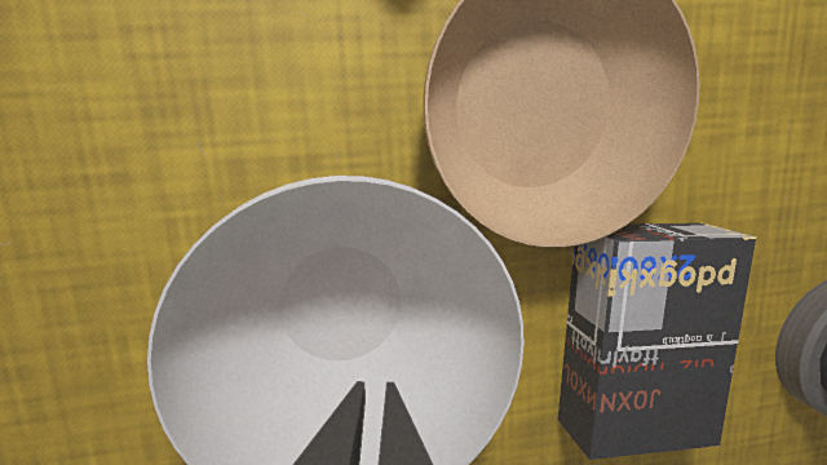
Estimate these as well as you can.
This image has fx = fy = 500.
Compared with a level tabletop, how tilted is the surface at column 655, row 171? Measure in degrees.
75
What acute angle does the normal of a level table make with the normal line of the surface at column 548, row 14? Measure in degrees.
36
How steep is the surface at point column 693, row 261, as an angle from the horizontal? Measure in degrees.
0
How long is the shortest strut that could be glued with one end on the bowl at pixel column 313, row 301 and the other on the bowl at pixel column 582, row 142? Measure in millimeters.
9
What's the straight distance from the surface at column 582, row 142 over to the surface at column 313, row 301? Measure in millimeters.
160
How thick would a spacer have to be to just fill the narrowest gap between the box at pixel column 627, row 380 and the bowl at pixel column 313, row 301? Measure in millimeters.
57
